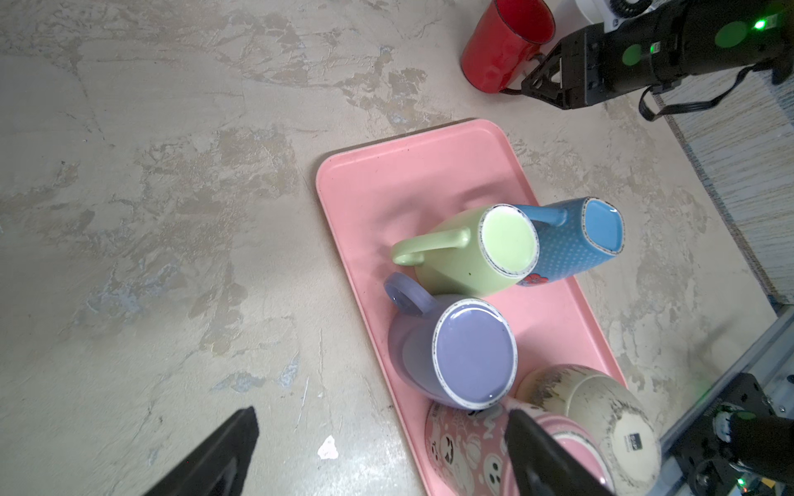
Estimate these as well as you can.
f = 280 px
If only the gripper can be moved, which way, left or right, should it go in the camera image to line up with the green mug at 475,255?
Right.
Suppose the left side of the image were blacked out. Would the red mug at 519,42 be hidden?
No.
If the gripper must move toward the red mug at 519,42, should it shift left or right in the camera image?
Right.
